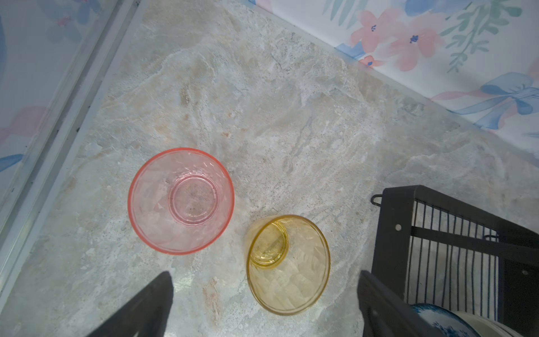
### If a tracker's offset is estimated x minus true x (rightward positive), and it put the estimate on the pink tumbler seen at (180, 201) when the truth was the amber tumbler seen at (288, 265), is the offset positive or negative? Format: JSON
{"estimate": "negative"}

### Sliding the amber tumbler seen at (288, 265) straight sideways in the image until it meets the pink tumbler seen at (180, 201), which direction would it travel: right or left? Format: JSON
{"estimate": "left"}

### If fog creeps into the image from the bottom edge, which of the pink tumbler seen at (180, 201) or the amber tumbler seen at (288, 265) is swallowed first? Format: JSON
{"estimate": "the amber tumbler"}

